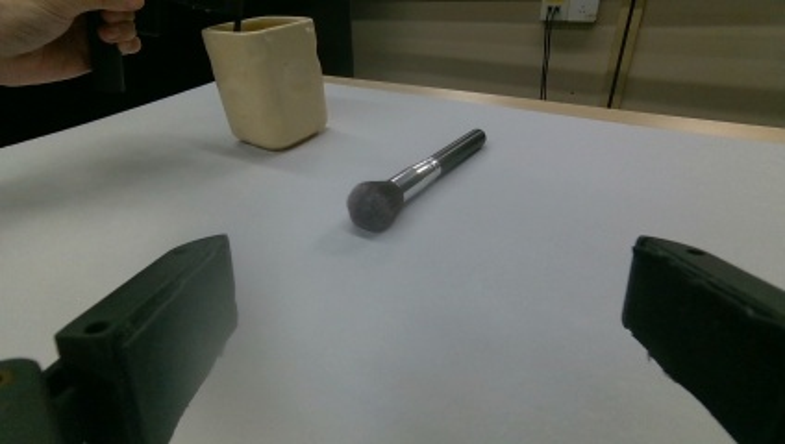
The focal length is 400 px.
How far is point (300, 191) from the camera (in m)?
0.32
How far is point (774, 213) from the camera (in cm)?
25.3
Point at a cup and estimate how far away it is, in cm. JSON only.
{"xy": [269, 84], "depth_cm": 35.1}
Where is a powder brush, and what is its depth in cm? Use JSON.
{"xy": [417, 174], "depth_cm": 29.8}
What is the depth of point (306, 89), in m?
0.38
